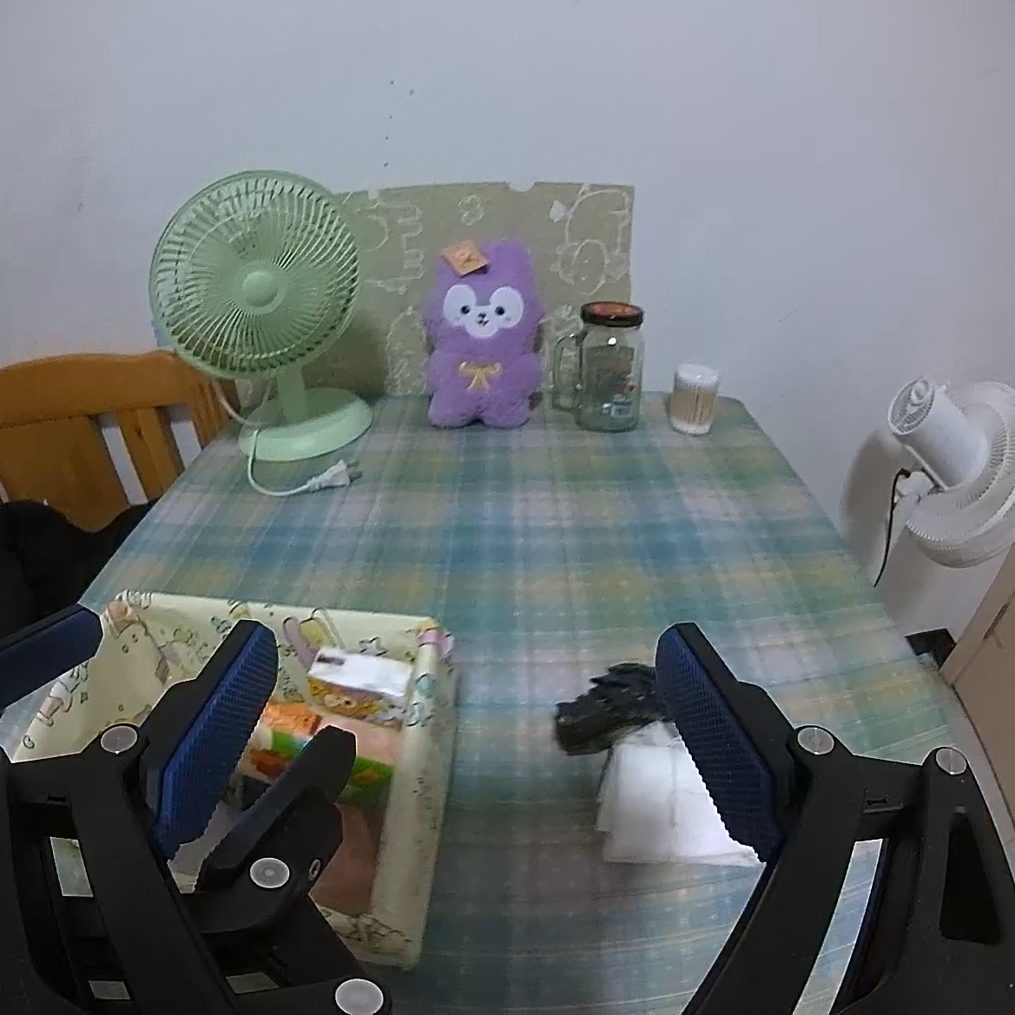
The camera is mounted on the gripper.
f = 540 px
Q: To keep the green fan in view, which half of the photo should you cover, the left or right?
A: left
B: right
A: B
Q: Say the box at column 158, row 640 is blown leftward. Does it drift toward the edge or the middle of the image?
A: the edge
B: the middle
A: A
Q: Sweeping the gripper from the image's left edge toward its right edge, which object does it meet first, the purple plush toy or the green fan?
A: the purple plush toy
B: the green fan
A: B
